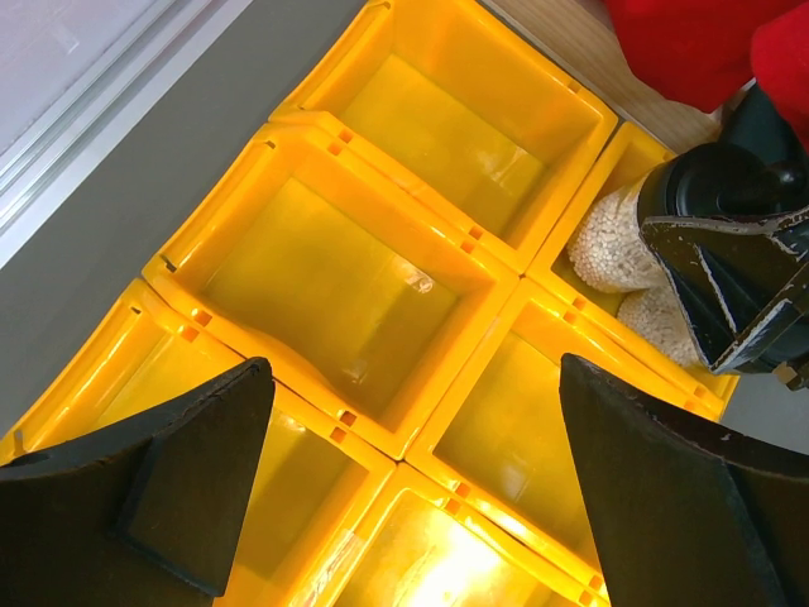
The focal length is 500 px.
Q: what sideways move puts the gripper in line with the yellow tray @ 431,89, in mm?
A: 11 millimeters to the right
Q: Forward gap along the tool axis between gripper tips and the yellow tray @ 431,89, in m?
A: approx. 0.270 meters
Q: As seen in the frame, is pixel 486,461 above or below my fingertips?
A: below
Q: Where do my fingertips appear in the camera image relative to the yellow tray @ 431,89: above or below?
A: below
